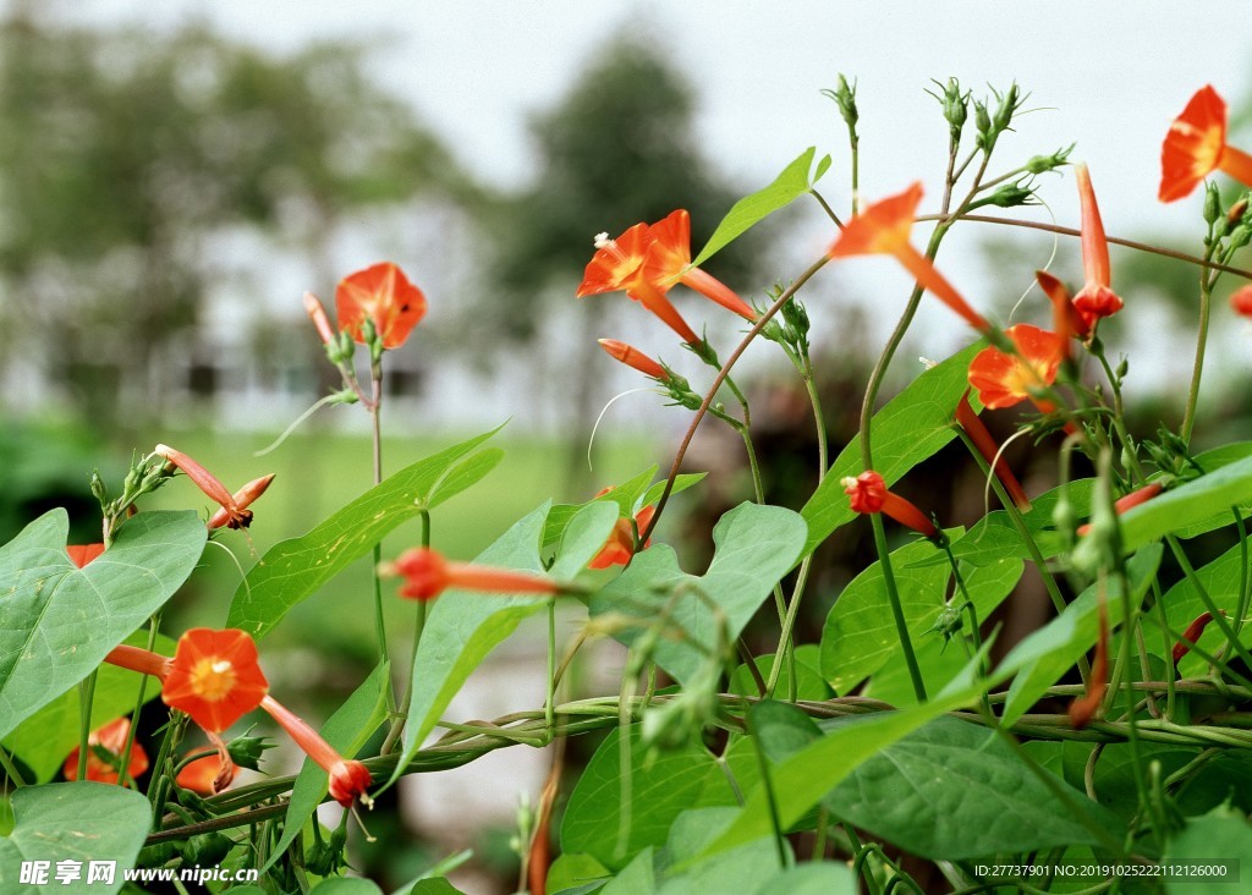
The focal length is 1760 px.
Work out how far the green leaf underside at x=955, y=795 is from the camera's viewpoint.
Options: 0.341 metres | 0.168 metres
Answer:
0.341 metres
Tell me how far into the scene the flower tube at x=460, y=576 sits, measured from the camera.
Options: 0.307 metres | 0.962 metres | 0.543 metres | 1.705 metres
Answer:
0.307 metres
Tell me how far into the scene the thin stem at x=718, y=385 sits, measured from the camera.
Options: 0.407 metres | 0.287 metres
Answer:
0.407 metres
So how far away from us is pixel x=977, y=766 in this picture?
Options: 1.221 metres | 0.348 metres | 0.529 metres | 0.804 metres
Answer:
0.348 metres
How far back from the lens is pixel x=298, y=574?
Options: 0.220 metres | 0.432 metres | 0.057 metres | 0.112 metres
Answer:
0.432 metres
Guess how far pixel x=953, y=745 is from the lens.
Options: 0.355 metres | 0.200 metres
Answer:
0.355 metres
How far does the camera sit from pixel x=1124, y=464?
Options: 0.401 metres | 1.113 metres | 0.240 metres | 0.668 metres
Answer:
0.401 metres
